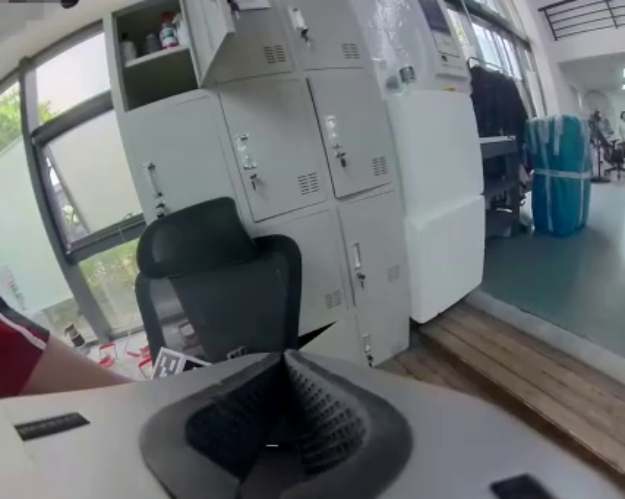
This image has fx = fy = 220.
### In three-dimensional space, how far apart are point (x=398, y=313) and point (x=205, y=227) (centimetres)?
94.4 centimetres

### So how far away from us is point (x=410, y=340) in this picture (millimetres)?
Somewhere near 1178 millimetres.

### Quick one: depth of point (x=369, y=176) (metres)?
Somewhere near 0.795 metres.

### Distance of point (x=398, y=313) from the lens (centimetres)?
I'd say 104.3 centimetres.

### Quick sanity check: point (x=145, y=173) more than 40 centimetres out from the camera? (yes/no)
yes

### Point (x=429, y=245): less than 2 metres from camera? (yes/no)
yes

